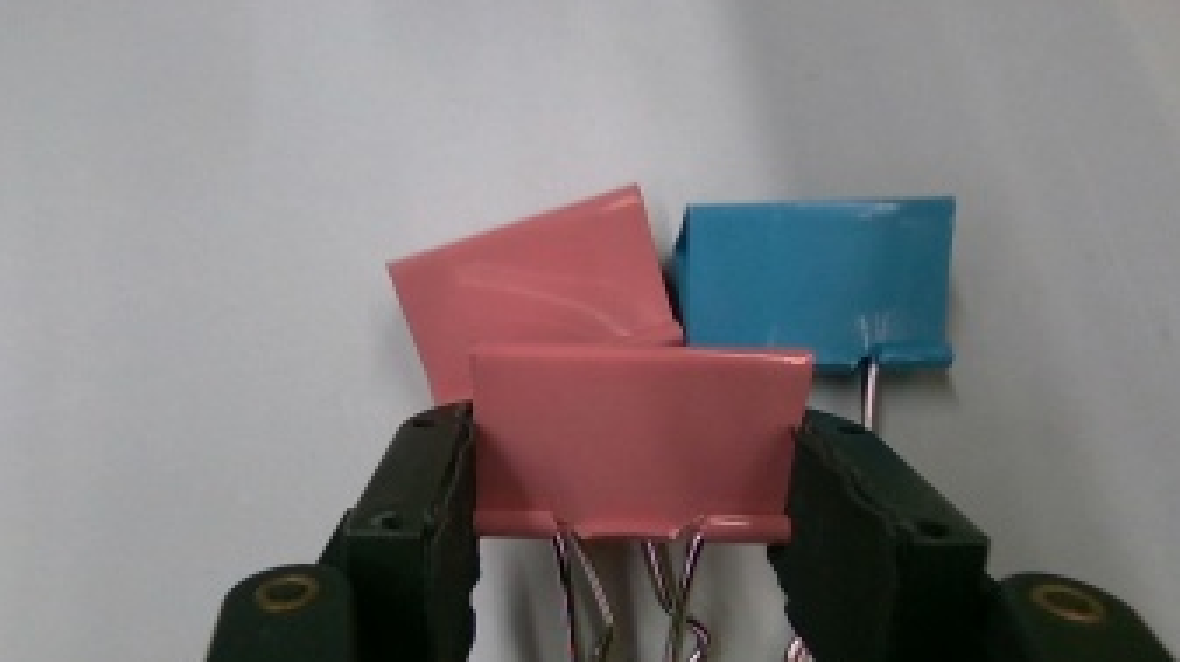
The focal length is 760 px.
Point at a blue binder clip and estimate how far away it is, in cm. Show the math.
Pixel: (817, 274)
Edges: (684, 311), (947, 311)
Size in the image = 947 − 684 = 263 px
Physical size ≈ 4.1 cm
Distance from the camera = focal length × physical size ÷ size in the image = 760 × 4.1 ÷ 263 = 11.8 cm
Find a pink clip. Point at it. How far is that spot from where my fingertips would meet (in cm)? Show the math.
Where the fingertips would meet: pixel (613, 450), depth ≈ 11.2 cm
Pink clip: pixel (551, 278), depth ≈ 11.6 cm
Forward = object depth − fingertip depth = 11.6 − 11.2 = 0.4 cm
Right of the fingertips ≈ -0.9 cm
Down from the fingertips ≈ -2.6 cm
Straight-line distance = √(forward² + right² + down²) = √(0.4² + (-0.9)² + (-2.6)²) = 2.8 cm
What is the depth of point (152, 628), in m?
0.121
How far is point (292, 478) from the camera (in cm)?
12.8
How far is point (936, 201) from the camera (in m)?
0.116
